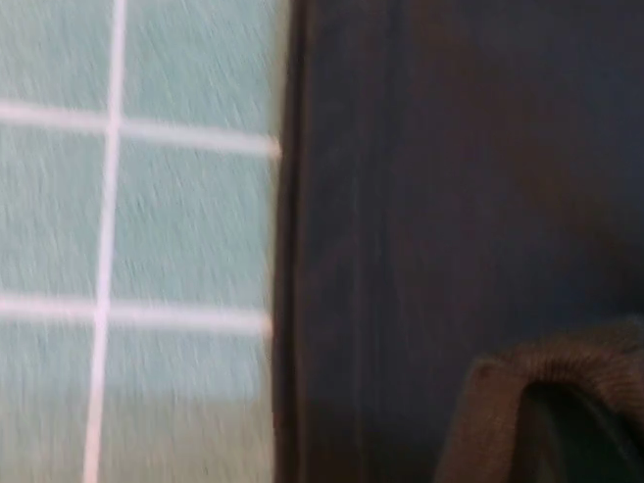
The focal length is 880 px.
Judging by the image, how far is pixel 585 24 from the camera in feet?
0.801

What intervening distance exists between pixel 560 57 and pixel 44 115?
0.135 meters

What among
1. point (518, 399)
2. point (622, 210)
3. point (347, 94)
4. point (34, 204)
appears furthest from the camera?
point (622, 210)

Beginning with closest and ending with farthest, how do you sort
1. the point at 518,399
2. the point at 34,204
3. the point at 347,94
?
the point at 518,399
the point at 34,204
the point at 347,94

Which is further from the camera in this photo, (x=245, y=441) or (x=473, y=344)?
(x=473, y=344)

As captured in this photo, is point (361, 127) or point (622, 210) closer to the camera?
point (361, 127)

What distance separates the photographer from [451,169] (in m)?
0.224

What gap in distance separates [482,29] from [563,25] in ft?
0.085

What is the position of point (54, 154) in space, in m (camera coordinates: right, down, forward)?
(-0.057, -0.019, 0.186)

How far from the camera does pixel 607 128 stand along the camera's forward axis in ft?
0.794

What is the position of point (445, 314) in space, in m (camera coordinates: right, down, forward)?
(0.030, 0.018, 0.216)

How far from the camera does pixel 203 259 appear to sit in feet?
0.643

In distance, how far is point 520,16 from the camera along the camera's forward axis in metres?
0.235

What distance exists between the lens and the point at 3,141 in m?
0.182

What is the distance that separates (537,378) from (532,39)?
6.19 inches

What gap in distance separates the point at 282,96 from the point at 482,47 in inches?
2.21

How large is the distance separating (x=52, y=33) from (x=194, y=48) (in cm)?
3.2

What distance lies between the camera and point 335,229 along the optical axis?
0.205 meters

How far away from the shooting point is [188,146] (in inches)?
7.81

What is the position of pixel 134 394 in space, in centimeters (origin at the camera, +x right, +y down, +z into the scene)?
(-4.0, 3.2, 18.5)

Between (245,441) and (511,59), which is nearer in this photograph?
(245,441)

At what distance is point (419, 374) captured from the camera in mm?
209
